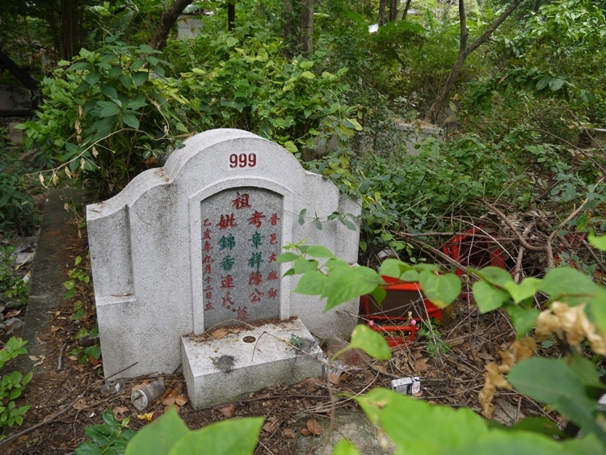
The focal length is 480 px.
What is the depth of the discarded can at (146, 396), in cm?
311.5
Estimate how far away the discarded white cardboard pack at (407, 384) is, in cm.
310.2
